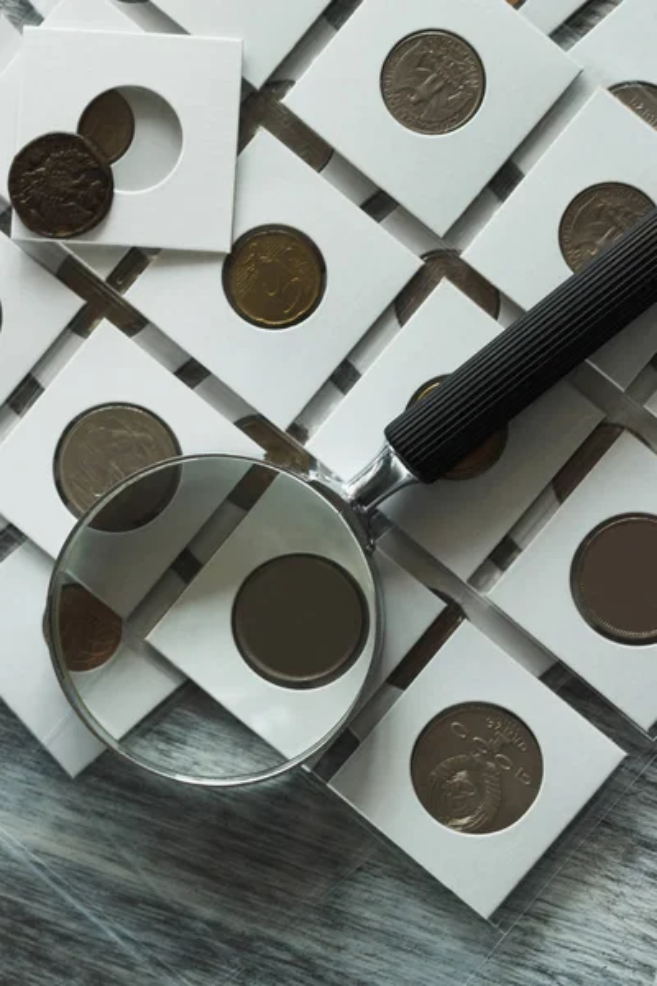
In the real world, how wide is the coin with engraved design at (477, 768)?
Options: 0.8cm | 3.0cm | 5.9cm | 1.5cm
3.0cm
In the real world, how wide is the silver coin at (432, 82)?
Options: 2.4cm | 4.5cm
2.4cm
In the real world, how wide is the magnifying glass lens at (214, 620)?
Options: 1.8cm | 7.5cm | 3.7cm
7.5cm
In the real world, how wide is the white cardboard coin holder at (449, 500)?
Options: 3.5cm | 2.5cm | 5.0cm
5.0cm
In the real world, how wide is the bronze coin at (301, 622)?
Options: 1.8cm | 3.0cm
3.0cm
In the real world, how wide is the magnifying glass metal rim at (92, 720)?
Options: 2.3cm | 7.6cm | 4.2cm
7.6cm
